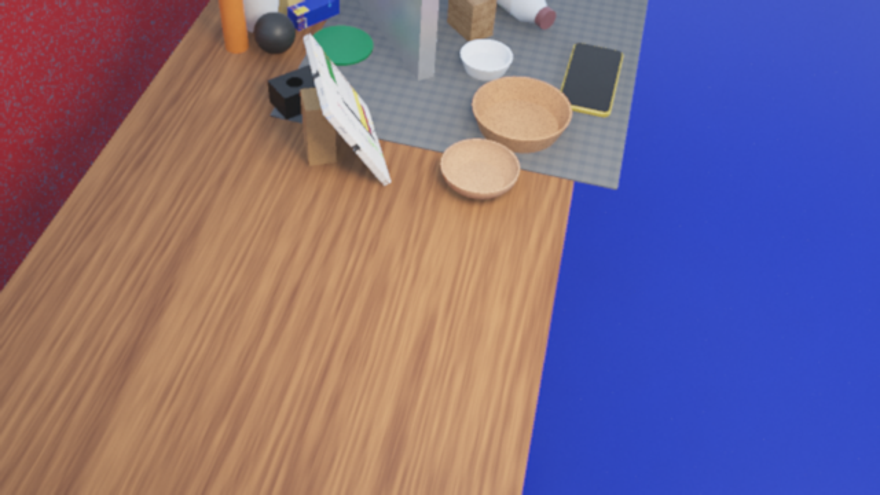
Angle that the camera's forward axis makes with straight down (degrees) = 42
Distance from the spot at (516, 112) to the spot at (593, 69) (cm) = 14.5
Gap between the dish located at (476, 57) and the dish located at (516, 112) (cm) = 2.9
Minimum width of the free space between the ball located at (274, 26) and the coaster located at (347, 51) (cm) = 2.2
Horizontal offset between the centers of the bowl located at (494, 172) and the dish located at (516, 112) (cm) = 12.4
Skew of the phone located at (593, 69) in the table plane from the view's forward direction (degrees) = 12
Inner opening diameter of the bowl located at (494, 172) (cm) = 9.0
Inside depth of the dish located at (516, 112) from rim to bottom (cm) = 2.8
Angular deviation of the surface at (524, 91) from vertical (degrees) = 20
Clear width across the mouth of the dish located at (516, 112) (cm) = 12.1
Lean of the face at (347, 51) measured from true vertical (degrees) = 90
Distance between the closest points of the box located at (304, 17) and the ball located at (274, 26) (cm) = 2.3
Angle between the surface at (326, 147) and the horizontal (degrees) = 90
